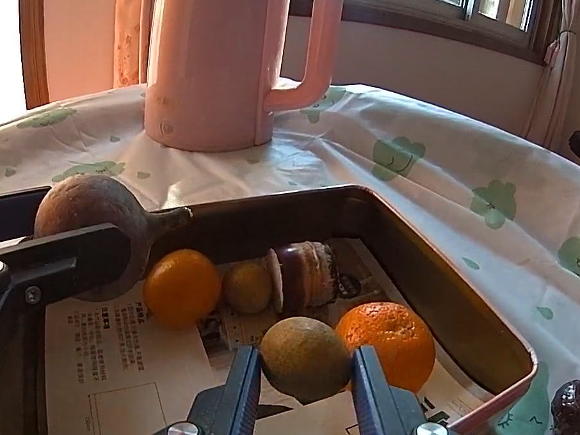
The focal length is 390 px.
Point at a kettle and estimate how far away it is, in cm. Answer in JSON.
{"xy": [214, 93], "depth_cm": 33.0}
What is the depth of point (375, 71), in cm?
128.0
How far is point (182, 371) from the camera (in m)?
0.168
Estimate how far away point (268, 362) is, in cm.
11.5
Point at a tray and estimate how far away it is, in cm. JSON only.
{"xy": [481, 341], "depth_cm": 16.6}
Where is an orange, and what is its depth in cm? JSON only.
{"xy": [402, 339], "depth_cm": 15.2}
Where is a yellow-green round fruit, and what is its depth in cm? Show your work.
Position in the image: (306, 359)
Opposite edges: (291, 318), (319, 399)
Size in the image = √((319 − 291)² + (399 − 318)²) = 86 px
Physical size ≈ 2.6 cm
Depth = focal length × physical size / size in the image = 390 × 2.6 / 86 = 11.8 cm
